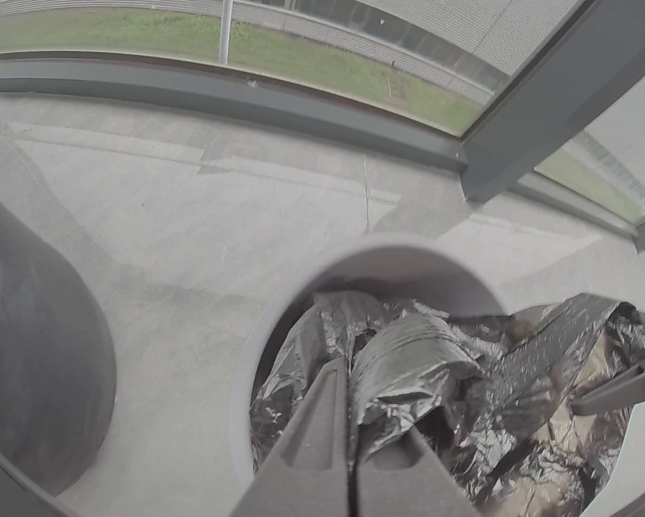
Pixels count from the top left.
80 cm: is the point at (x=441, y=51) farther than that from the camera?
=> nope
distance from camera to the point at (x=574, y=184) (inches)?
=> 28
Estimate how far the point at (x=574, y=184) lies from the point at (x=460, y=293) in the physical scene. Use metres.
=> 0.98
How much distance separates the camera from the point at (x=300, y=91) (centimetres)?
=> 50
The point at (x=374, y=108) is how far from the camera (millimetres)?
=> 537
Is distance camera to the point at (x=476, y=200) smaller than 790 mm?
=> yep
